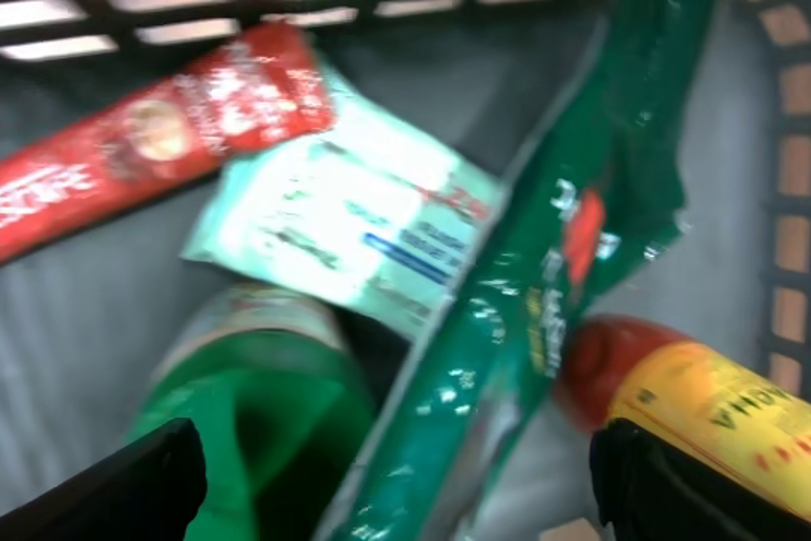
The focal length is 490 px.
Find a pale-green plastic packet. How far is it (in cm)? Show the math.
Pixel: (346, 215)
Opposite edges: (306, 293), (394, 116)
Span in pixels = sqrt((394 - 306)**2 + (293 - 116)**2) = 198 px
Real span ~ 6.6 cm
Depth = focal length * real span / span in pixels = 490 * 6.6 / 198 = 16.3 cm
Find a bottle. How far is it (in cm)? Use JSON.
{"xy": [646, 376], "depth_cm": 17.8}
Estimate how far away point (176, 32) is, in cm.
14.0
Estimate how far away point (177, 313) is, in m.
0.185
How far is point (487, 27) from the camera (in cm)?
18.6
